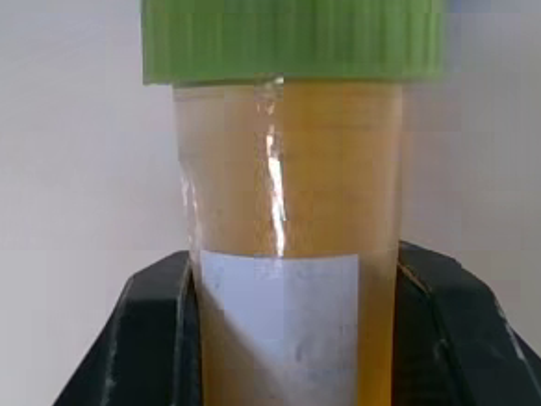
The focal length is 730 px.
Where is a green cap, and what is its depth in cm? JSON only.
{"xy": [238, 17], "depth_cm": 7.1}
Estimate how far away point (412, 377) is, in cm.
7.7
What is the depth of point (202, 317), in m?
0.082
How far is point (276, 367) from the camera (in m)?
0.077
